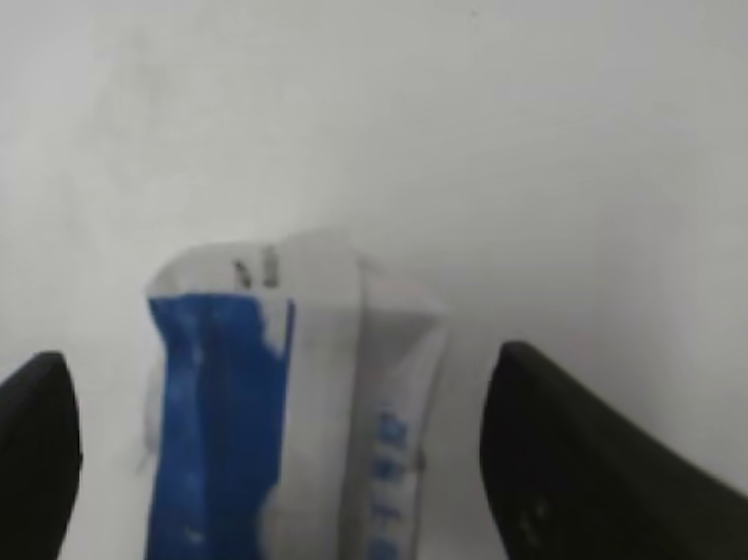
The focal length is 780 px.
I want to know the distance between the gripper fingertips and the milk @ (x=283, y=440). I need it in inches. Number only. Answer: 1.6
